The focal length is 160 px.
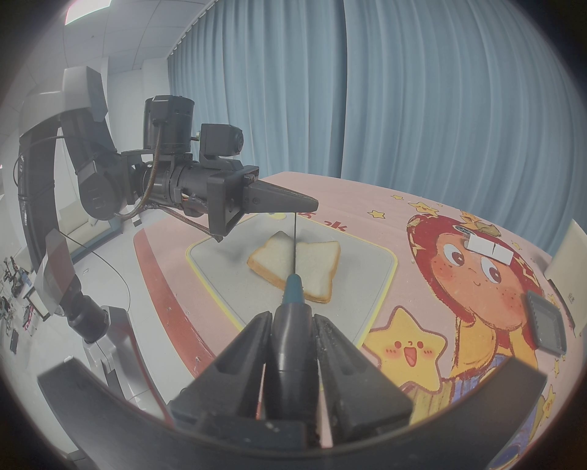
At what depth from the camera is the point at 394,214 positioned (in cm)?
30.4

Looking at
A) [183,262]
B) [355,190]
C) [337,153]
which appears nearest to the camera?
[183,262]

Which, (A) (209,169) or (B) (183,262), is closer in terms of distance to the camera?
(A) (209,169)

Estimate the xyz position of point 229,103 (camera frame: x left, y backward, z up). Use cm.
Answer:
(62.3, -122.8, 129.1)

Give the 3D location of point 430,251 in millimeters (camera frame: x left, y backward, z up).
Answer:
(-217, -203, -26)

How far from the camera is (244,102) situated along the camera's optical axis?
3.749ft

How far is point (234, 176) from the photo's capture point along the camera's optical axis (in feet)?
0.41

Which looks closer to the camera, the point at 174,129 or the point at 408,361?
the point at 408,361

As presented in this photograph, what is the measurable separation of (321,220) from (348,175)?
80.5 centimetres

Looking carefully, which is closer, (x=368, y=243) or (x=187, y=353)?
(x=187, y=353)

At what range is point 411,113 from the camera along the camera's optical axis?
588 mm

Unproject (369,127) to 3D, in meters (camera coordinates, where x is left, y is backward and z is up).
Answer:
(-0.441, -0.754, 0.618)

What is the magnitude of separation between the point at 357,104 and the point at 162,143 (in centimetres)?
100.4

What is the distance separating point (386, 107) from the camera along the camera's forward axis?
632mm

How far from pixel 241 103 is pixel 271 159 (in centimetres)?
62.7

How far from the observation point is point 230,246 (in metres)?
0.23

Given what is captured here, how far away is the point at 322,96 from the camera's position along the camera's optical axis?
78.2 centimetres

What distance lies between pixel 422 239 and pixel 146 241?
517 millimetres

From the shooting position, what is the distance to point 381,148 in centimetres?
76.7

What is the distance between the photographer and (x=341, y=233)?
24.8cm

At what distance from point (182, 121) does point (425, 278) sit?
33.0 centimetres

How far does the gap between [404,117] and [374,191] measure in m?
0.66

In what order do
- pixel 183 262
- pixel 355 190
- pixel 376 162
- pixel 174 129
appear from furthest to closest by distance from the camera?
pixel 376 162 > pixel 355 190 > pixel 183 262 > pixel 174 129
